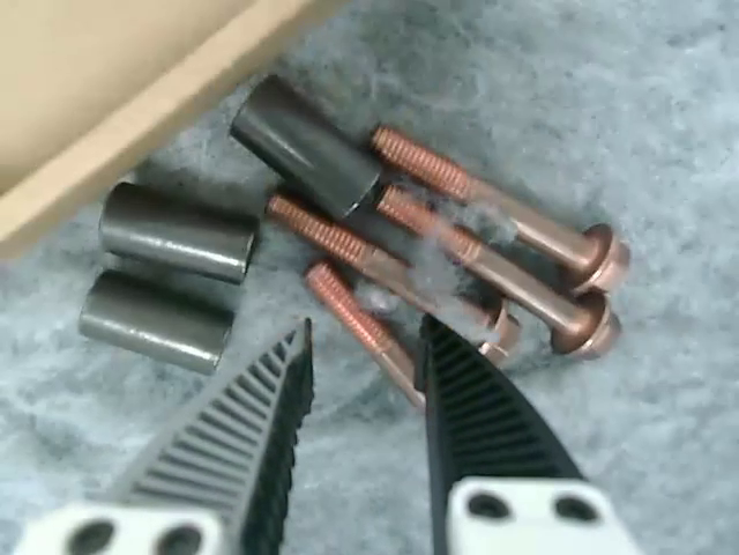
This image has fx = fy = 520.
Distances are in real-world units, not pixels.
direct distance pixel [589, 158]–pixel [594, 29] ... 3.4 centimeters.
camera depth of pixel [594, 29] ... 14.2 centimeters.
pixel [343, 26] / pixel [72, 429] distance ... 13.6 centimeters.
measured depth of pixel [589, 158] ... 15.0 centimeters.
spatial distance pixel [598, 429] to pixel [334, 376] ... 8.8 centimeters.
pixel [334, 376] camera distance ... 14.9 centimeters.
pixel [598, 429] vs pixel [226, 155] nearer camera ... Pixel [226, 155].
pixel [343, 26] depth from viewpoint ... 13.9 centimeters.
